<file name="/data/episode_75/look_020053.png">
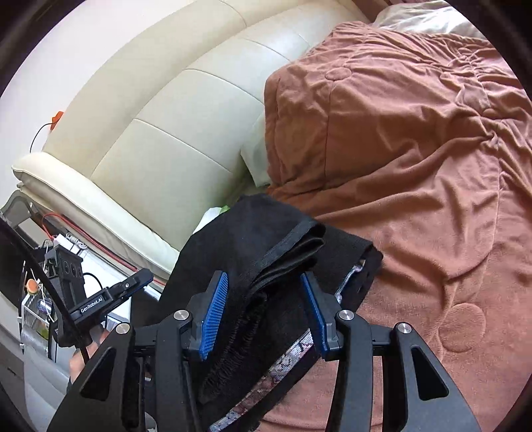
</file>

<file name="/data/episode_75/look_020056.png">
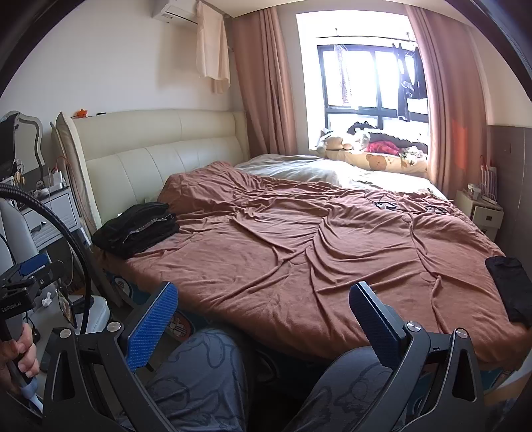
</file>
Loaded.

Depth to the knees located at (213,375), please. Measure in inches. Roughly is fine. It's 10 inches away.
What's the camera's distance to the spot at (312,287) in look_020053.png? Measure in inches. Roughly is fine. 4 inches or so.
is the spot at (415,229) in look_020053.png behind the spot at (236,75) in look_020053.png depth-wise No
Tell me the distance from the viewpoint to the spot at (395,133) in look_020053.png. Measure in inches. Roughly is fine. Maybe 8 inches.
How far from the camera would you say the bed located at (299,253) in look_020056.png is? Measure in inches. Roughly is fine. About 23 inches from the camera.
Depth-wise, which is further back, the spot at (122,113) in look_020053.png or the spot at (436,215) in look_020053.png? Farther: the spot at (122,113) in look_020053.png
